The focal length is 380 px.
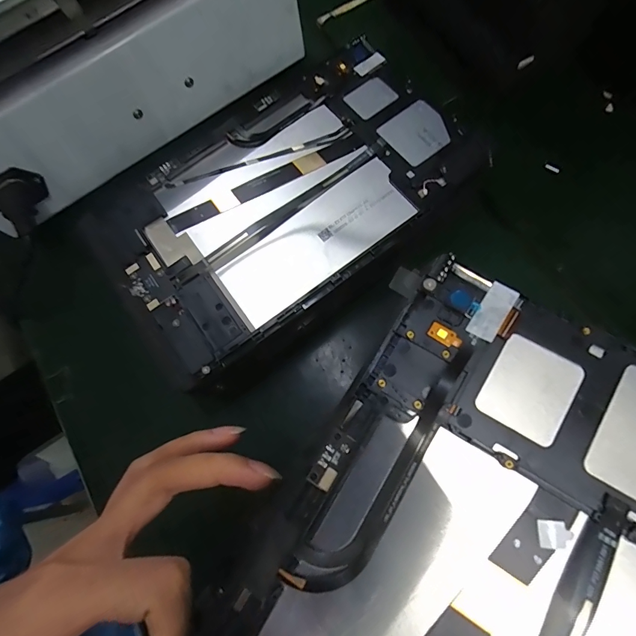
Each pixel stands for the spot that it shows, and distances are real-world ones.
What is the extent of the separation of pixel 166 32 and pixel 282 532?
32.0 centimetres

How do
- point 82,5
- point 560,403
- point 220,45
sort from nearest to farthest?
point 560,403
point 82,5
point 220,45

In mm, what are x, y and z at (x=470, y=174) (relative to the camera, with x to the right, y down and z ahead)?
(97, -91, 244)

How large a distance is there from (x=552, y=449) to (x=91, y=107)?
345 millimetres

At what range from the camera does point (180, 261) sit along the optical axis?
249 millimetres

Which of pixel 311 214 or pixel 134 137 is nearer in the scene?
pixel 311 214

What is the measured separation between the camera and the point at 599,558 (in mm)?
116

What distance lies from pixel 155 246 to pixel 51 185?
0.132 metres

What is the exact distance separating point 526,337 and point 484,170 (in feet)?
0.493

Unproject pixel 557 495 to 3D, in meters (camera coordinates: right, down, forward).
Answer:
(0.078, 0.058, 0.126)

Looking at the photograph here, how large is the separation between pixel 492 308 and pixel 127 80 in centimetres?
29.7

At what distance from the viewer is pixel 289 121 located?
0.918 feet

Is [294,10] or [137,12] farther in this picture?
[294,10]

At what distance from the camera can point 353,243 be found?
0.243m

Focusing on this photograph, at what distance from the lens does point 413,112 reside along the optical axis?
269 mm

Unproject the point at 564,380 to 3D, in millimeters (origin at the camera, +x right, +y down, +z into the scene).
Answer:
(88, 22, 137)

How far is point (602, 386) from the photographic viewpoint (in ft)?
0.439

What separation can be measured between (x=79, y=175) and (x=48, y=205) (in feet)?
0.124

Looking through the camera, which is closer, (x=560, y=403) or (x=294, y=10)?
(x=560, y=403)

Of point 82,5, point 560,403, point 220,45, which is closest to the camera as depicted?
point 560,403

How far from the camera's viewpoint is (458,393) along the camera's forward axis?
0.137 metres

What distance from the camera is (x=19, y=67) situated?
0.241 metres

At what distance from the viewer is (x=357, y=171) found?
0.850ft
